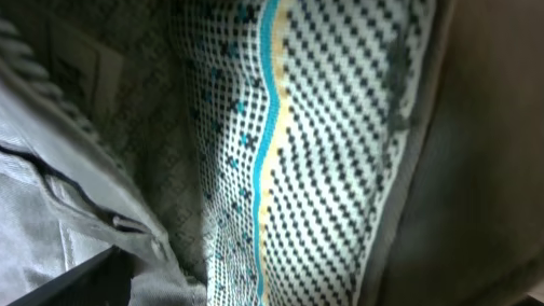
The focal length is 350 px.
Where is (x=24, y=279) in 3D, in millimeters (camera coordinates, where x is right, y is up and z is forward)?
(-86, -44, 123)

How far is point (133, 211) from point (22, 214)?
0.060 m

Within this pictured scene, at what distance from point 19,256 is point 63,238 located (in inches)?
1.15

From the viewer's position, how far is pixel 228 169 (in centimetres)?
6.6

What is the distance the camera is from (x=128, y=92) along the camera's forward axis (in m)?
0.071

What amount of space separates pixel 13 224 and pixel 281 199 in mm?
100

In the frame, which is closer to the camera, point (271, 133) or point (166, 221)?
point (271, 133)

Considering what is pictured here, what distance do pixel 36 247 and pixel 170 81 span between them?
3.11 inches

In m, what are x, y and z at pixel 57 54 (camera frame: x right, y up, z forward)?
(-0.039, 0.018, 0.064)

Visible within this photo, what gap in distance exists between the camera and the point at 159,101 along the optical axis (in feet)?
0.243

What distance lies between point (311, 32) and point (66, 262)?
0.340 feet

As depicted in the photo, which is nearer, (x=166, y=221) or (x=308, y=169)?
(x=308, y=169)

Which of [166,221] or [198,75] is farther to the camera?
[166,221]

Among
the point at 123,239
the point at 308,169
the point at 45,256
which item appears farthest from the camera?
the point at 45,256

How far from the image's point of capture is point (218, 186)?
0.239 ft

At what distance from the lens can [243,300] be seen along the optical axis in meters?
0.081

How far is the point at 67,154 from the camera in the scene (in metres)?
0.064

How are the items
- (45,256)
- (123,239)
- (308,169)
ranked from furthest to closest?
(45,256) > (123,239) > (308,169)

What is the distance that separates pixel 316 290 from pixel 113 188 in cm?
4.2

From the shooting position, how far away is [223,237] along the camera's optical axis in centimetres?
8.0

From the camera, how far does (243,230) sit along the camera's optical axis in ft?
0.226

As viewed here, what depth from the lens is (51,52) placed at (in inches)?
2.50

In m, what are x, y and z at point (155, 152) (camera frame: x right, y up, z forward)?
(-0.026, 0.000, 0.078)
